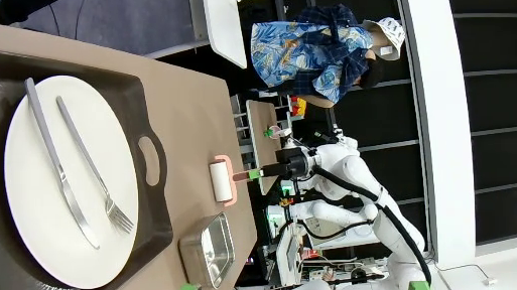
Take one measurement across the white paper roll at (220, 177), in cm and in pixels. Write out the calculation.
Physical size ≈ 10.2 cm
Endpoints: (217, 162), (225, 201)
Size in pixels = √((225 − 217)² + (201 − 162)²) = 40 px
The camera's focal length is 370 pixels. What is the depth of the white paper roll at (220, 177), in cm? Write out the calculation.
Depth = focal length × physical size ÷ size in pixels = 370 × 10.2 ÷ 40 = 94.3 cm
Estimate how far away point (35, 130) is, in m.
0.31
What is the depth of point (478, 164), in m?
4.79
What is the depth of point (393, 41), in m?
1.84
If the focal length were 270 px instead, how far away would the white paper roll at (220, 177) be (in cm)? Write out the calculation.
Depth = focal length × physical size ÷ size in pixels = 270 × 10.2 ÷ 40 = 68.8 cm
